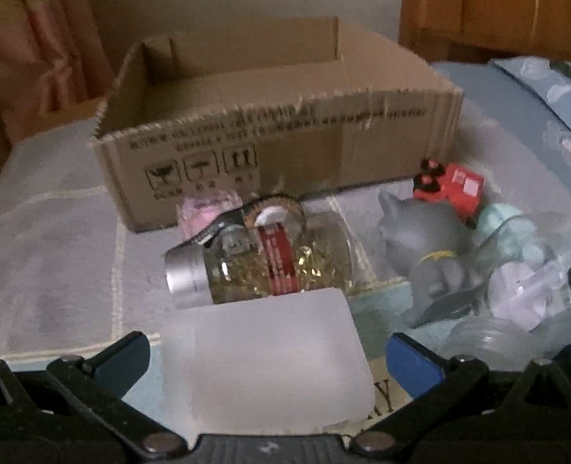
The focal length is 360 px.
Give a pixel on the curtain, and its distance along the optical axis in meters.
(20,20), 0.37 meters

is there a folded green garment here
nope

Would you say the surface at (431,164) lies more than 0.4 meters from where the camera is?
nope

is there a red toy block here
yep

